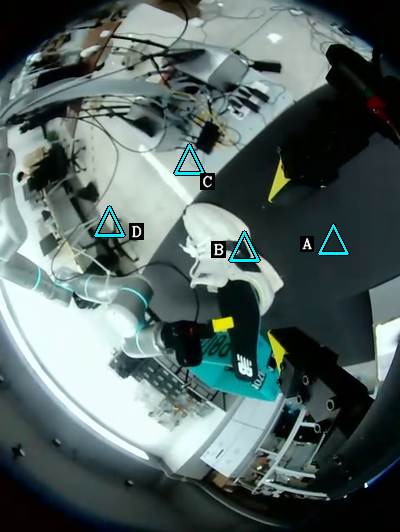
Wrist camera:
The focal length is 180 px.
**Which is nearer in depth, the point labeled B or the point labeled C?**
The point labeled B

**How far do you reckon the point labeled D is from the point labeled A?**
Roughly 2835mm

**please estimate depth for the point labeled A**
Roughly 267mm

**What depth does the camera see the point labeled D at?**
Roughly 2414mm

